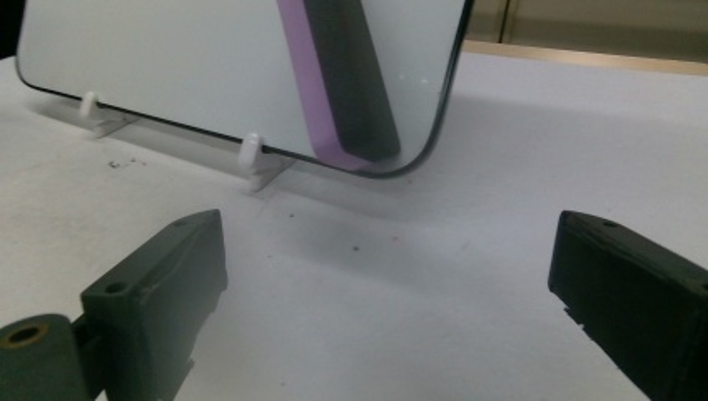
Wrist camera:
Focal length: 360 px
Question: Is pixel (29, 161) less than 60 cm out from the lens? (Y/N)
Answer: Y

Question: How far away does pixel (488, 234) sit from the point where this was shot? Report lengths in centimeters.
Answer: 19.5 cm

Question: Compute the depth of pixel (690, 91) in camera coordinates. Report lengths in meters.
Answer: 0.299 m

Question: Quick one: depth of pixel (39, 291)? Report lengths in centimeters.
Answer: 18.4 cm

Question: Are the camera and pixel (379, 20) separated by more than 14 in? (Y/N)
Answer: N

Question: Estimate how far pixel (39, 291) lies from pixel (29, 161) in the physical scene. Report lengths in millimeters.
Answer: 151 mm

